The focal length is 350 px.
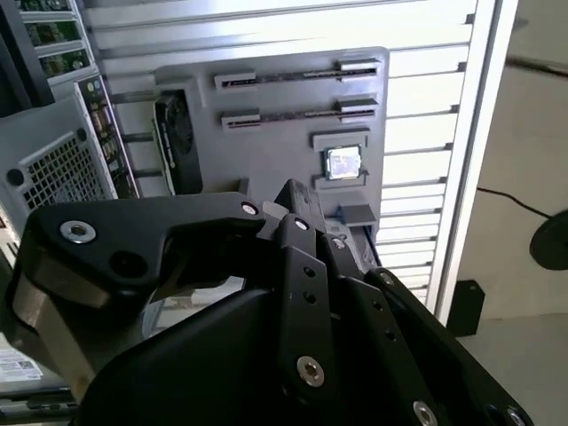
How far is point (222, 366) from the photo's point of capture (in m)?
0.06

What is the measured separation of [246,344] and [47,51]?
27.2 centimetres

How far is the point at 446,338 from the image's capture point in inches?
3.88

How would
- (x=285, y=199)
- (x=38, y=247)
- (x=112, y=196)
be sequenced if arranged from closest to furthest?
(x=38, y=247), (x=285, y=199), (x=112, y=196)

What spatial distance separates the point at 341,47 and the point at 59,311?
1.038ft

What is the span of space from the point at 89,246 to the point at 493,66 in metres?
0.38

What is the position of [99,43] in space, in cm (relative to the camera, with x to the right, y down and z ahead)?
(-16.2, -14.9, 30.8)

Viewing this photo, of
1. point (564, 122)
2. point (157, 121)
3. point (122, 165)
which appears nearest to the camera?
point (157, 121)

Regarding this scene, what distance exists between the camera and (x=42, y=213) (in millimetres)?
68

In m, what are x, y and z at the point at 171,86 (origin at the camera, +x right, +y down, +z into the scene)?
(-0.095, -0.107, 0.298)

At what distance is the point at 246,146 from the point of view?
13.92 inches

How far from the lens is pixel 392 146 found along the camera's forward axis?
1.201ft

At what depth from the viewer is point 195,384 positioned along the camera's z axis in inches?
2.31

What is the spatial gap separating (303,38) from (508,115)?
1.14 meters

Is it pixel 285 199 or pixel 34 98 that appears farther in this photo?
pixel 34 98

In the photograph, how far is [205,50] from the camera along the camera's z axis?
0.31 meters

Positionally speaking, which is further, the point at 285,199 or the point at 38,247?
the point at 285,199

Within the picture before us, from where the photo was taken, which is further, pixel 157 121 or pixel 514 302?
pixel 514 302

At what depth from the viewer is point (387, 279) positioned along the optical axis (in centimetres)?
11.7

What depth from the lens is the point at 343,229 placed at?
0.37m

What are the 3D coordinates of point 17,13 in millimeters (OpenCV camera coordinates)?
(-145, -108, 190)

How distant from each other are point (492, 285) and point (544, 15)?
3.402ft

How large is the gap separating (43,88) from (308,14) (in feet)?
0.70
